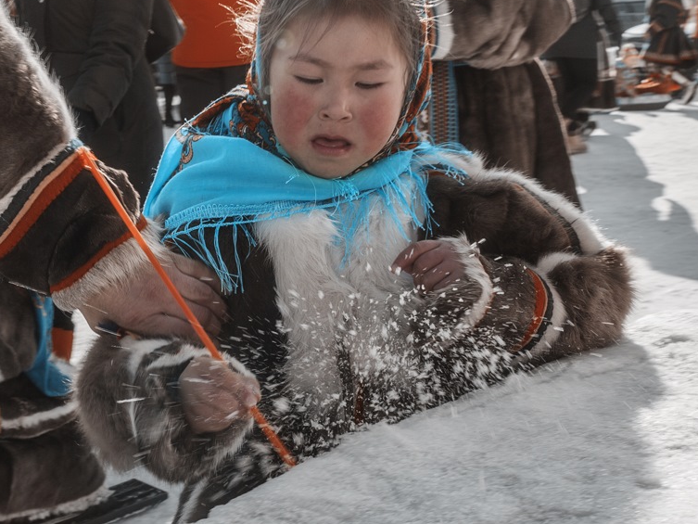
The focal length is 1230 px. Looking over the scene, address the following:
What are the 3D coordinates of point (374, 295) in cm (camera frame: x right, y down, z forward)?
(3, 5, 177)

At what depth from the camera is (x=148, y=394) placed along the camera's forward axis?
1548mm

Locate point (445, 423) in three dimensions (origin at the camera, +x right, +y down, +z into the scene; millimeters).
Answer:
(101, 171, 1344)

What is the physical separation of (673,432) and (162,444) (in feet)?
2.09

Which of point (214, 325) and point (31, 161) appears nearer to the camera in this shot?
point (31, 161)

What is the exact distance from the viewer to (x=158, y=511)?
3232mm

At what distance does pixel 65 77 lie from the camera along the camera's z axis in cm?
402

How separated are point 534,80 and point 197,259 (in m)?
2.04

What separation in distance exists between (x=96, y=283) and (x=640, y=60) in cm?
1363

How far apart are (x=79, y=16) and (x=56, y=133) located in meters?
2.82

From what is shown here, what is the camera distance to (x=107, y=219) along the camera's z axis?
1.31 metres

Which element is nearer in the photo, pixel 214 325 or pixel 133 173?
pixel 214 325

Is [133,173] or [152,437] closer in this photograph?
[152,437]

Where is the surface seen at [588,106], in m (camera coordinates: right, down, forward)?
(1.85, -1.22, 9.72)

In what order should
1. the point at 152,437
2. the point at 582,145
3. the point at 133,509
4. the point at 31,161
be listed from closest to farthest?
1. the point at 31,161
2. the point at 152,437
3. the point at 133,509
4. the point at 582,145

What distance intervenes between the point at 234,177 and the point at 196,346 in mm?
339

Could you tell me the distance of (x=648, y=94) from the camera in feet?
44.6

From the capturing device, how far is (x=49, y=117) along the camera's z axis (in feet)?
4.19

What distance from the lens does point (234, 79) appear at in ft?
17.0

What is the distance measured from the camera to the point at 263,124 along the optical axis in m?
1.89

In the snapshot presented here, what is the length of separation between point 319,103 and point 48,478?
1565 millimetres

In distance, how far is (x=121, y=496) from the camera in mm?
3212

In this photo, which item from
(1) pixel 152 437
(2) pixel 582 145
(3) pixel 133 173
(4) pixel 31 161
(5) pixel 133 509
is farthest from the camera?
(2) pixel 582 145
